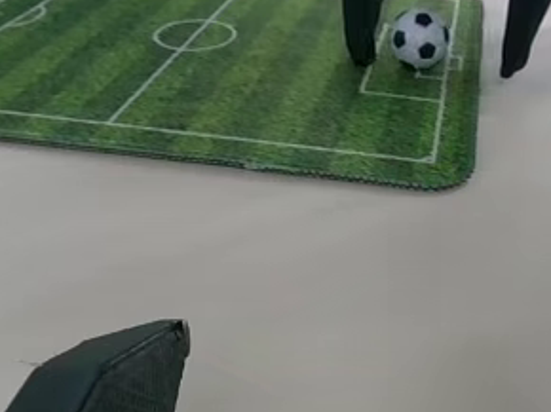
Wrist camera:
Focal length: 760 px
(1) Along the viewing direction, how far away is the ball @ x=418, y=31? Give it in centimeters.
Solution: 28.1 cm.
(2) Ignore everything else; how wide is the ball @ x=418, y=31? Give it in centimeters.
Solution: 2.2 cm.
